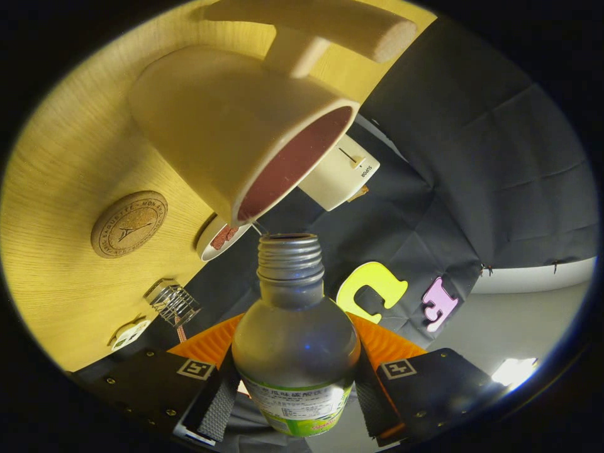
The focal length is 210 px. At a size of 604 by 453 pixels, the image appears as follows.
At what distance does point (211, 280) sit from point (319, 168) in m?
0.565

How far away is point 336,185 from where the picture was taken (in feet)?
1.442

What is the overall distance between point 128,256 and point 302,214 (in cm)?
64.3

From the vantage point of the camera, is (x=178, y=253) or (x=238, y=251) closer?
(x=178, y=253)

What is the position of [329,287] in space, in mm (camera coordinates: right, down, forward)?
(110, 274, 778)

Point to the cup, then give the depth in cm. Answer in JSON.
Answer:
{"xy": [240, 129], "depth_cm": 4.3}

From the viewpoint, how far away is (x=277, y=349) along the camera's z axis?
0.236 feet

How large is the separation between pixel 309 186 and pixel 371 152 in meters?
0.577

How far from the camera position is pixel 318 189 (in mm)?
507

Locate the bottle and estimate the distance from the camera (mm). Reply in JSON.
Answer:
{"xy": [295, 340], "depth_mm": 74}

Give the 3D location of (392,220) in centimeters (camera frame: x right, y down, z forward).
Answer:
(41.5, -3.5, 88.7)

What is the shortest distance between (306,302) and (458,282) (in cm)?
140.4

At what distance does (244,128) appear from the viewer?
4.2 cm

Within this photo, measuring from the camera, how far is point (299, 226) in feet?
2.539

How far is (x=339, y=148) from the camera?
1.391 ft

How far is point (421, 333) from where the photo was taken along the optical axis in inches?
35.38

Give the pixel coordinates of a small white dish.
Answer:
(218, 239)

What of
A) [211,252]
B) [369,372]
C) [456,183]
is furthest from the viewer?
[456,183]

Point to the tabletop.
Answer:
(70, 189)

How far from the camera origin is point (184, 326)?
2.003 ft

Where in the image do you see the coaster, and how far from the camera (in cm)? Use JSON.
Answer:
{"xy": [129, 224], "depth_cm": 13.4}

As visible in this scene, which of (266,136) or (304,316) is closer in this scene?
(266,136)
